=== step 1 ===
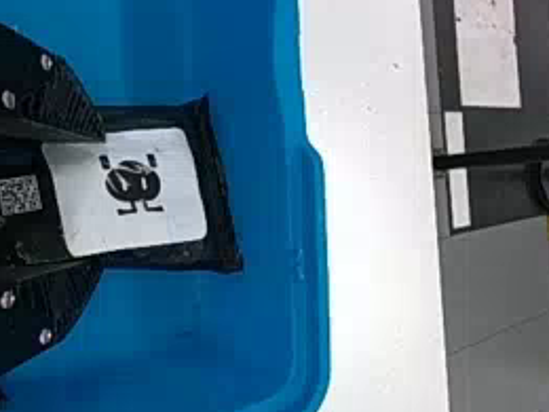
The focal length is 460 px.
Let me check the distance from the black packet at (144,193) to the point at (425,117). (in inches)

9.7 inches

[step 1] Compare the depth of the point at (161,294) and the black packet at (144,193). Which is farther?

the point at (161,294)

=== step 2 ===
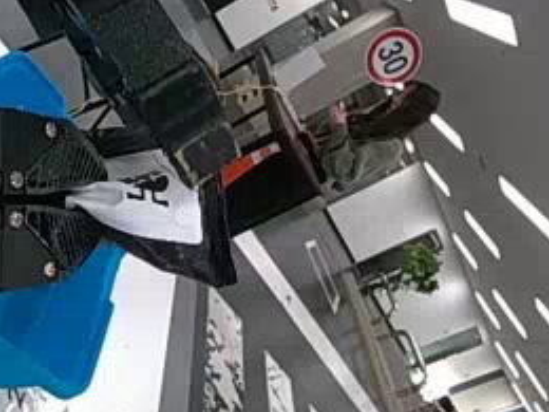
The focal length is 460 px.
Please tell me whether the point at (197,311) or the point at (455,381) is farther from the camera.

the point at (455,381)

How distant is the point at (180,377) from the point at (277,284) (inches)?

87.2 inches

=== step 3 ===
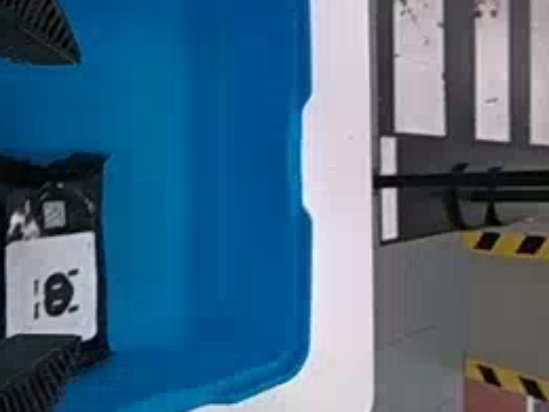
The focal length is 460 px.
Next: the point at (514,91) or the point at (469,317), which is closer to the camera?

the point at (469,317)

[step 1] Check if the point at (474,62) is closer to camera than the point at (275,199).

no

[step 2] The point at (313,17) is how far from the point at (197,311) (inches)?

225.7 inches

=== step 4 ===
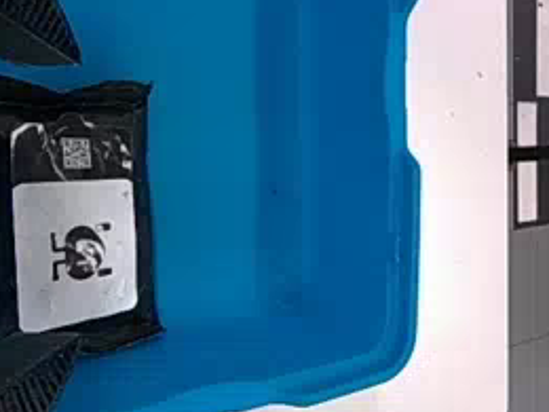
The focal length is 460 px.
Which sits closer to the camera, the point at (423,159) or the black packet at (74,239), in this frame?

the black packet at (74,239)

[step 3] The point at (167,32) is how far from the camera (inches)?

13.1 inches

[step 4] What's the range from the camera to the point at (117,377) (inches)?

8.4 inches

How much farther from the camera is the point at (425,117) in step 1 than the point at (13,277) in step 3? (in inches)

5.1 inches

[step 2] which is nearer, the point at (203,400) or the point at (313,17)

the point at (203,400)

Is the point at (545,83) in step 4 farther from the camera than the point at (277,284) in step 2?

no

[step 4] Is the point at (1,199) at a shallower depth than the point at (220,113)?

yes

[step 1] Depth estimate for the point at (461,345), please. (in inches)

65.2 inches

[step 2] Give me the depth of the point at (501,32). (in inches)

147.7 inches

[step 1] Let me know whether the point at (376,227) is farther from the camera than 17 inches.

no

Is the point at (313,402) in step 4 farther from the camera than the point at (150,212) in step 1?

yes

